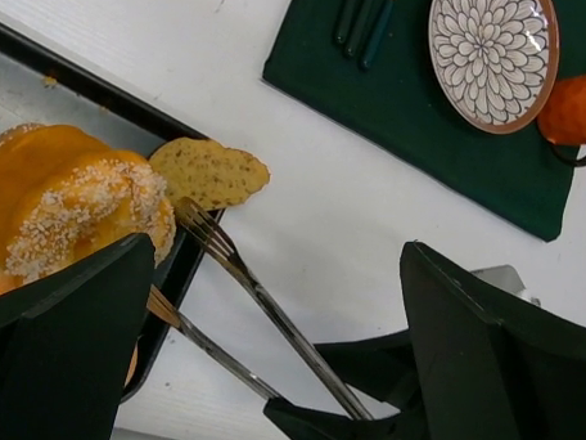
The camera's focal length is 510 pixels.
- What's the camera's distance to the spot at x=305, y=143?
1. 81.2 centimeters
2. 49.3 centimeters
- 2
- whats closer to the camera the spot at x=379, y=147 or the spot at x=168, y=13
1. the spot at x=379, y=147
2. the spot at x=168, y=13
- 2
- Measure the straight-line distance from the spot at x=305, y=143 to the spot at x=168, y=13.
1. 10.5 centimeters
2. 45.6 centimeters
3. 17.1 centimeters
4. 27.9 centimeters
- 3
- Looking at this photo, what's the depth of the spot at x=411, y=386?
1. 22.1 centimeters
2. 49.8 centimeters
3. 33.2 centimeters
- 3
